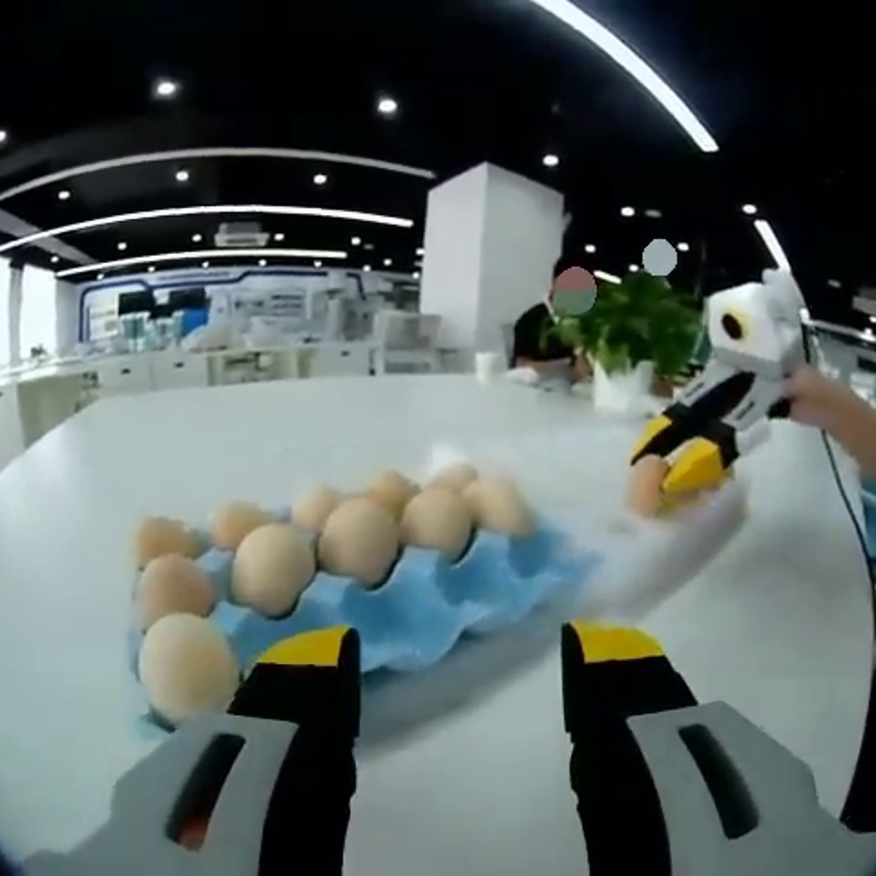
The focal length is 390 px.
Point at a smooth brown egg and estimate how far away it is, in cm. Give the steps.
Position in the image: (358, 542)
Edges: (325, 524), (394, 558)
Apparent size = √((394 − 325)² + (558 − 524)²) = 77 px
Real size ≈ 3.8 cm
Depth = focal length × real size ÷ apparent size = 390 × 3.8 ÷ 77 = 19.2 cm
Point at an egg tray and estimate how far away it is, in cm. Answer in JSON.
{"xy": [435, 601], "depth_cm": 16.9}
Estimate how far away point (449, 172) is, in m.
3.40
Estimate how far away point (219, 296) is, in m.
5.28
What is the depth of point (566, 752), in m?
0.12
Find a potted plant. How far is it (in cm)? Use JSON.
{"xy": [639, 336], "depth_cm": 71.6}
